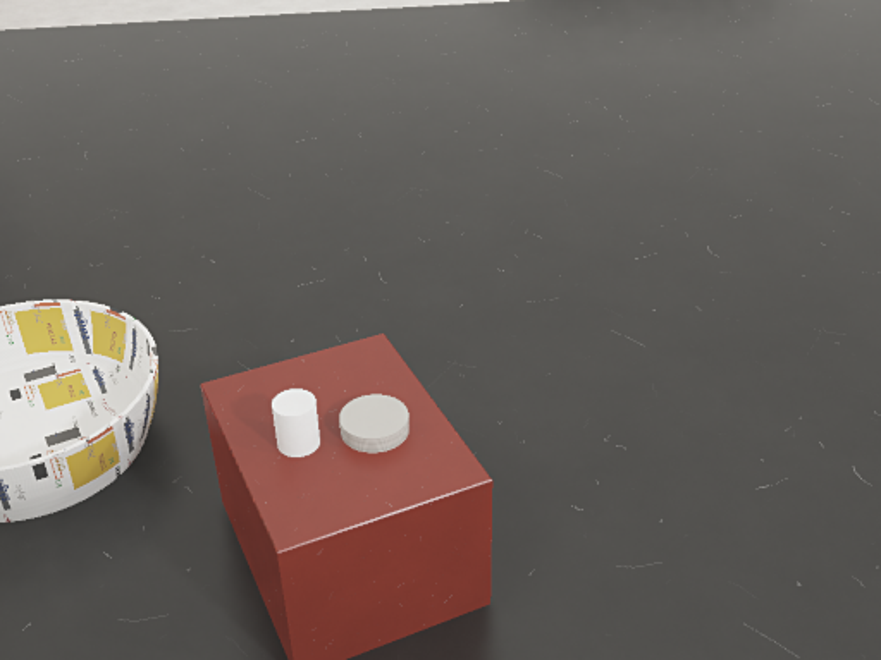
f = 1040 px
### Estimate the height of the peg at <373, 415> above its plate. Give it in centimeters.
0.8

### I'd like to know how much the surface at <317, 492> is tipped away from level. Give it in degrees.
0

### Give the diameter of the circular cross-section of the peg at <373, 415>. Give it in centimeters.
2.9

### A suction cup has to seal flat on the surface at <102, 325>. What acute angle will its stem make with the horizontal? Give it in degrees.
11

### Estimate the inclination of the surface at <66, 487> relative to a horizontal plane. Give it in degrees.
72

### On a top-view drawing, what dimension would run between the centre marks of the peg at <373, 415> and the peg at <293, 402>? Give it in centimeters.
3.2

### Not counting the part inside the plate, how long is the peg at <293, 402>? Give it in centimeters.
2.2

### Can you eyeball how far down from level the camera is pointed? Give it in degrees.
35

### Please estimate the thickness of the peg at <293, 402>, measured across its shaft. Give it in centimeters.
1.8

